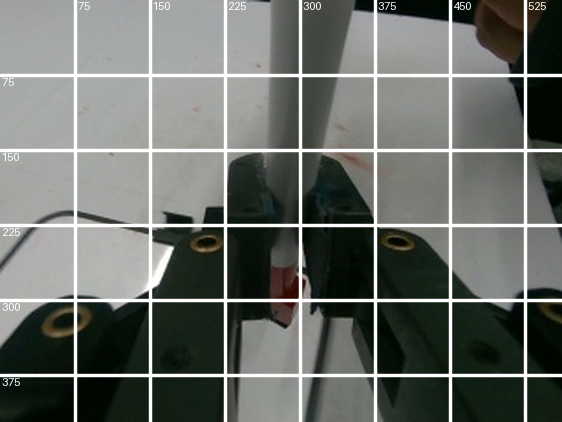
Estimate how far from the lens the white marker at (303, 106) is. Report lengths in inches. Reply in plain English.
The white marker at (303, 106) lies at roughly 2.8 inches from the camera.
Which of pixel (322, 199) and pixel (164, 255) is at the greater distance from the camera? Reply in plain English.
Depth comparison of pixel (322, 199) and pixel (164, 255): the farther is pixel (164, 255).
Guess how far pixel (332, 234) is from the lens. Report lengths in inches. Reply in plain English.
In this image, the depth of pixel (332, 234) is roughly 3.2 inches.
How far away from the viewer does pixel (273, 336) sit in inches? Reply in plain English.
Looking through the camera, pixel (273, 336) is about 6.6 inches away.
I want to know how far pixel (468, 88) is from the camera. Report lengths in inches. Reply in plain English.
Pixel (468, 88) appears at a camera distance of 12.3 inches.
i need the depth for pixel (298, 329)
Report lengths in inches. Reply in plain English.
Pixel (298, 329) is at a depth of 6.7 inches.
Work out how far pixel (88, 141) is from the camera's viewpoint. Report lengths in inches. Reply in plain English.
The photo places pixel (88, 141) at a depth of 9.8 inches.
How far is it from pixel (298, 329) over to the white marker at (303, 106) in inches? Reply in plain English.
Measured in 3D, the distance from pixel (298, 329) to the white marker at (303, 106) is 4.8 inches.
